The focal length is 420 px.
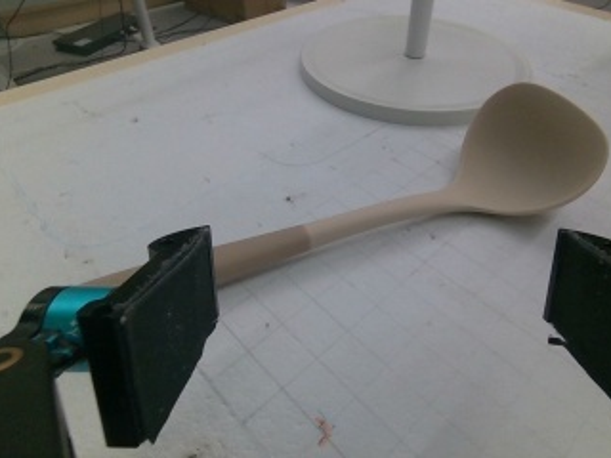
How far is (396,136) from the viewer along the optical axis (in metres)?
0.310

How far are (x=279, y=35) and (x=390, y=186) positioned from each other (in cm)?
28.1

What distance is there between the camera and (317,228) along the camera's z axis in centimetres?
22.0

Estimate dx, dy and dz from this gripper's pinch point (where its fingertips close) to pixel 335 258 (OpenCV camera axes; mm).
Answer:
(-3, 9, 113)

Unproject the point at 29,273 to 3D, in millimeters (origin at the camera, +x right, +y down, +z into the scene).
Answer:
(-142, 23, 226)

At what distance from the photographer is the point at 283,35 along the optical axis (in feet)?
1.514

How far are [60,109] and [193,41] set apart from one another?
0.160 metres

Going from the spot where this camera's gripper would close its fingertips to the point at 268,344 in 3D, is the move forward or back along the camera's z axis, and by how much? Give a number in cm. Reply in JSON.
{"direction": "forward", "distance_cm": 7.7}

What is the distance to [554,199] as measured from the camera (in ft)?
0.743

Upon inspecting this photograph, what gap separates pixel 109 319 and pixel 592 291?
91 mm

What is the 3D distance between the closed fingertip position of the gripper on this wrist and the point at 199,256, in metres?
0.046

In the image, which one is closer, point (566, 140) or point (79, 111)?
point (566, 140)

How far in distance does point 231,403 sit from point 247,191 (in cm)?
13.6

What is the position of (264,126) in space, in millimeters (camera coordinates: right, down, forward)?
(-31, -79, 324)

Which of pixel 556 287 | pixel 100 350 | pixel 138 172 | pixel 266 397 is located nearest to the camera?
pixel 100 350

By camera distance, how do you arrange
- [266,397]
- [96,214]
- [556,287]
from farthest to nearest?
[96,214]
[266,397]
[556,287]

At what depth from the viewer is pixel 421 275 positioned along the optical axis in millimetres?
215

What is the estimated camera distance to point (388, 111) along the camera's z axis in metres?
0.320

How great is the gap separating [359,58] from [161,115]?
0.603ft

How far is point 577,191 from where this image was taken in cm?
21.6

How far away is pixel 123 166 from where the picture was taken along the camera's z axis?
0.292m

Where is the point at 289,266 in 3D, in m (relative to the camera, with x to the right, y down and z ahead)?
(-0.008, 0.020, 0.222)

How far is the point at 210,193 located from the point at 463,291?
16.2cm

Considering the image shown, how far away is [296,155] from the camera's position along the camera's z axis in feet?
0.969

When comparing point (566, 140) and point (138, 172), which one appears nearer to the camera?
point (566, 140)

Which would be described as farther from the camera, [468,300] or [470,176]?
[470,176]

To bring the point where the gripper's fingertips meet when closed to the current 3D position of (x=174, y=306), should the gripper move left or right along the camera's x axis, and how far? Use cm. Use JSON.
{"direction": "left", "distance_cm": 4.3}
